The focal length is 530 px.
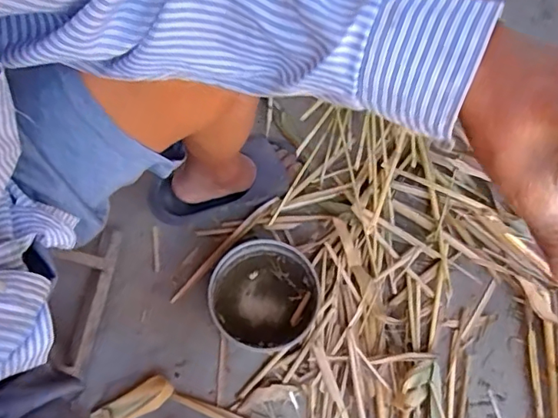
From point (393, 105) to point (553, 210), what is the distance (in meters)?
0.100

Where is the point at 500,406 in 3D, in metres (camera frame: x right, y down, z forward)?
(0.334, 0.297, 0.795)

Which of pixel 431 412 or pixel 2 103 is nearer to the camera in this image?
pixel 2 103

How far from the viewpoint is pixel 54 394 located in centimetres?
46.2

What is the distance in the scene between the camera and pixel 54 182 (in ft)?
1.563

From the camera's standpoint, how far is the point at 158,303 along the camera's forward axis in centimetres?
84.3

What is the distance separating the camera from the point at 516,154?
26.4 centimetres

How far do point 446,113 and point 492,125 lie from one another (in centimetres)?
2.4

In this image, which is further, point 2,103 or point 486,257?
point 486,257

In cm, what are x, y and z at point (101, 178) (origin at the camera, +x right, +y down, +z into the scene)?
(-16.9, -2.9, 50.1)

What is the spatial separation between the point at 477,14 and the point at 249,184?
556 mm

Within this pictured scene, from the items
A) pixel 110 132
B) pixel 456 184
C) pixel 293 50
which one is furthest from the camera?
pixel 456 184

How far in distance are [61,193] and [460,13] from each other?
1.225 ft

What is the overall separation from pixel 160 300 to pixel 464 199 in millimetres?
515

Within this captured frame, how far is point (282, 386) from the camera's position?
79.0 centimetres

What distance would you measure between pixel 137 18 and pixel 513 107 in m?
0.223

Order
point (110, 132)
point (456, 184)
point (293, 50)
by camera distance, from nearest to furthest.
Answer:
point (293, 50) < point (110, 132) < point (456, 184)

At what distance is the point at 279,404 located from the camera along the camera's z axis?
78.5 cm

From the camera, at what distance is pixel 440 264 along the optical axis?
81.6 centimetres

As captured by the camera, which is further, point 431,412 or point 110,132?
point 431,412

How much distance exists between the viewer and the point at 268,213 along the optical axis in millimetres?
878

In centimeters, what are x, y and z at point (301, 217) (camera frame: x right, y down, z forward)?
(3.8, 1.5, 87.7)

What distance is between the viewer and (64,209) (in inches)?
19.86
